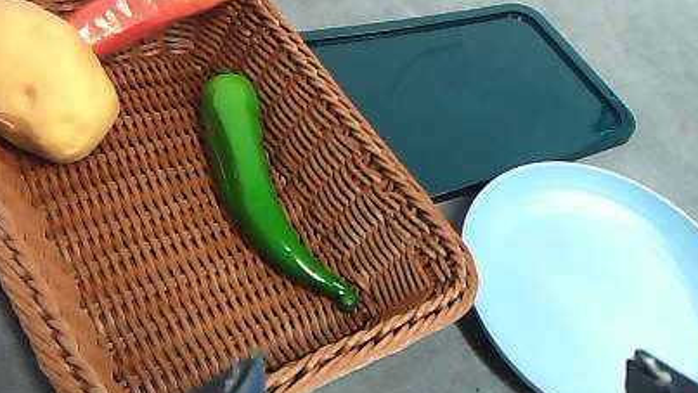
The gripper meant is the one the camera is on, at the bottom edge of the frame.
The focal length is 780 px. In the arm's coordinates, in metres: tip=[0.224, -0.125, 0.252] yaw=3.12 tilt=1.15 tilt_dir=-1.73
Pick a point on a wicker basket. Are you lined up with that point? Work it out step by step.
Wicker basket: at (18, 265)
Spot straight below the gripper: below the picture
Offset right in the picture: about -0.127 m
Offset up in the picture: about 0.132 m
Picture right, in the arm's axes = (cos(yaw), sin(yaw)) = (cos(3.12), sin(3.12)) = (-1.000, 0.022)
Picture up, in the arm's axes = (-sin(yaw), cos(yaw)) = (-0.022, -1.000)
Move = offset right * picture right + offset up * picture up = -0.127 * (-1.000, 0.022) + 0.132 * (-0.022, -1.000) = (0.124, -0.135) m
Goal = tip + move = (0.224, -0.125) + (0.124, -0.135) = (0.348, -0.260) m
Distance to move = sqrt(0.124^2 + (-0.135)^2) = 0.183 m
Lined up (within 0.02 m)? 0.183 >= 0.02, so no
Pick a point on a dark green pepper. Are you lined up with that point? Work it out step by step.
Dark green pepper: at (257, 180)
Spot straight below the gripper: below the picture
Offset right in the picture: about -0.047 m
Offset up in the picture: about 0.230 m
Picture right, in the arm's axes = (cos(yaw), sin(yaw)) = (cos(3.12), sin(3.12)) = (-1.000, 0.022)
Picture up, in the arm's axes = (-sin(yaw), cos(yaw)) = (-0.022, -1.000)
Move = offset right * picture right + offset up * picture up = -0.047 * (-1.000, 0.022) + 0.230 * (-0.022, -1.000) = (0.042, -0.231) m
Goal = tip + move = (0.224, -0.125) + (0.042, -0.231) = (0.266, -0.356) m
Distance to move = sqrt(0.042^2 + (-0.231)^2) = 0.235 m
Lined up (within 0.02 m)? 0.235 >= 0.02, so no
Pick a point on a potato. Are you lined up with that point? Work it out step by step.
Potato: at (25, 78)
Spot straight below the gripper: below the picture
Offset right in the picture: about -0.158 m
Offset up in the picture: about 0.232 m
Picture right, in the arm's axes = (cos(yaw), sin(yaw)) = (cos(3.12), sin(3.12)) = (-1.000, 0.022)
Picture up, in the arm's axes = (-sin(yaw), cos(yaw)) = (-0.022, -1.000)
Move = offset right * picture right + offset up * picture up = -0.158 * (-1.000, 0.022) + 0.232 * (-0.022, -1.000) = (0.153, -0.235) m
Goal = tip + move = (0.224, -0.125) + (0.153, -0.235) = (0.377, -0.360) m
Distance to move = sqrt(0.153^2 + (-0.235)^2) = 0.280 m
Lined up (within 0.02 m)? 0.280 >= 0.02, so no
